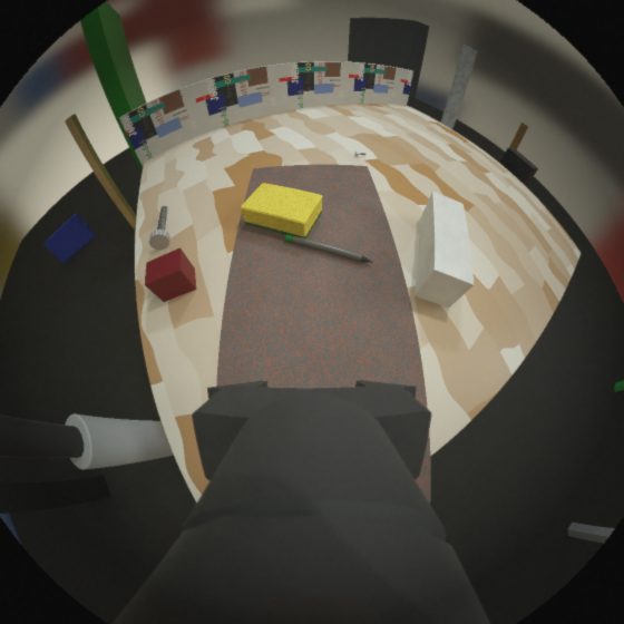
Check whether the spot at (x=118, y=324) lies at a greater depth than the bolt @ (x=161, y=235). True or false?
True
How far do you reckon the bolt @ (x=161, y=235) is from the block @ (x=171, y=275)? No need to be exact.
My estimate is 12 cm.
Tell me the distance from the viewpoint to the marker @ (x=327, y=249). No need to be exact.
Its depth is about 32 cm.
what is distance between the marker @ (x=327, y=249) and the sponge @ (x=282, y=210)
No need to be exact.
About 9 cm.
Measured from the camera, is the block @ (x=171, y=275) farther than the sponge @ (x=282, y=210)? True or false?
False
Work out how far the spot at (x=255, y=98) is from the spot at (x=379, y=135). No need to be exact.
Roughly 44 cm in a straight line.
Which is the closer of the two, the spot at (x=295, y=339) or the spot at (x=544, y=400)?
The closer one is the spot at (x=295, y=339).
